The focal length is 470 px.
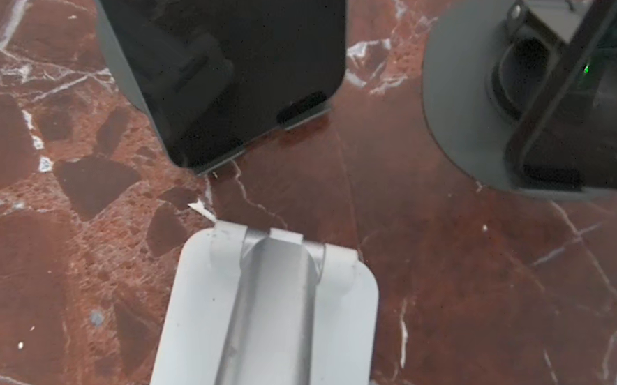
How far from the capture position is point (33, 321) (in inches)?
5.91

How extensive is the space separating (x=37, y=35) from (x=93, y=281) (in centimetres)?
10.2

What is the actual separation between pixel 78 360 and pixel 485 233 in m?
0.15

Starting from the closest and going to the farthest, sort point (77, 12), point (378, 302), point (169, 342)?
point (169, 342), point (378, 302), point (77, 12)

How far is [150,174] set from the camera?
6.68 inches

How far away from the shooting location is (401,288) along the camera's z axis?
168 mm

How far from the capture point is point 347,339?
5.96 inches

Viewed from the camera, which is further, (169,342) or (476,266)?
(476,266)

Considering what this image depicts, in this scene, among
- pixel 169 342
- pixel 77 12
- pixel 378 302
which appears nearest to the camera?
pixel 169 342

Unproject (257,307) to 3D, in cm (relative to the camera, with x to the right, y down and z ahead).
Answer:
(-1.4, 2.8, 11.9)

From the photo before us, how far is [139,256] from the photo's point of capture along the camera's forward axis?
161mm

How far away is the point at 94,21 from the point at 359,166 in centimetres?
12.2

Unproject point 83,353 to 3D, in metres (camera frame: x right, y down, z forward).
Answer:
(-0.077, 0.051, 0.149)

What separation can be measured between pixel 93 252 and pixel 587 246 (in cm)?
17.3

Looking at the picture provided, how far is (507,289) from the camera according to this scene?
173mm

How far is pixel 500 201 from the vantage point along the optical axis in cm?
18.2

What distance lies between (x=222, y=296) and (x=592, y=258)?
0.13 metres

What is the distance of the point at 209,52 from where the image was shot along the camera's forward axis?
136 mm

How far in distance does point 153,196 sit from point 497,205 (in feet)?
0.41

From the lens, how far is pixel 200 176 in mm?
172

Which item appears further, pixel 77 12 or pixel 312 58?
pixel 77 12

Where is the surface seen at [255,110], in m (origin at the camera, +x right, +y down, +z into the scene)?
(-0.020, -0.026, 0.162)

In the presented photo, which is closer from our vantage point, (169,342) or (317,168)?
(169,342)
